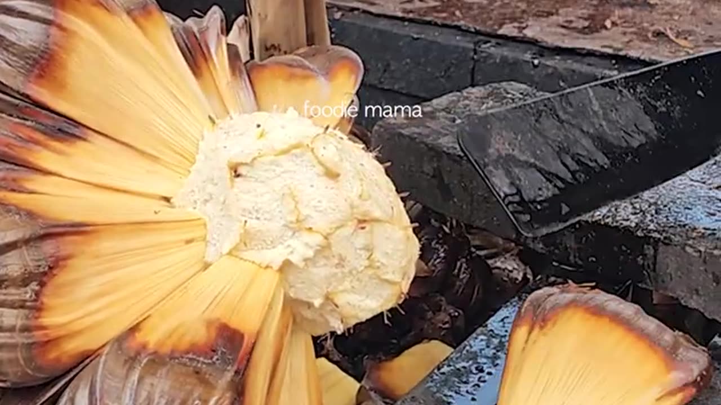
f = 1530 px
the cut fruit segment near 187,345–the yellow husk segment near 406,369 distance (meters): 0.228
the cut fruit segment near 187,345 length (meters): 0.113
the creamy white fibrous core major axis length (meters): 0.121
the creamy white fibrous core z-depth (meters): 0.716
